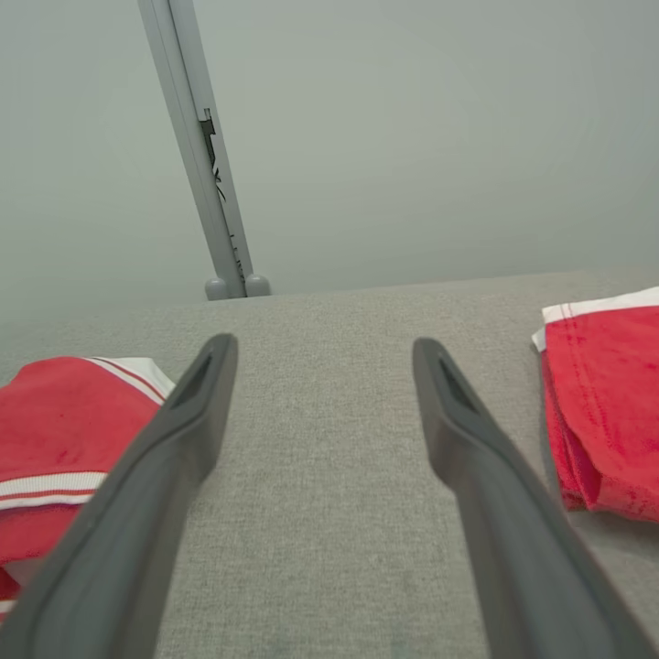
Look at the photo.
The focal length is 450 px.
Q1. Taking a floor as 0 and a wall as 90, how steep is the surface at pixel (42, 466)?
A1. 18°

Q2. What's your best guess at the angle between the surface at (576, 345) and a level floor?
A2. 16°

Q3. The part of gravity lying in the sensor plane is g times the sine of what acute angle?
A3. 56°

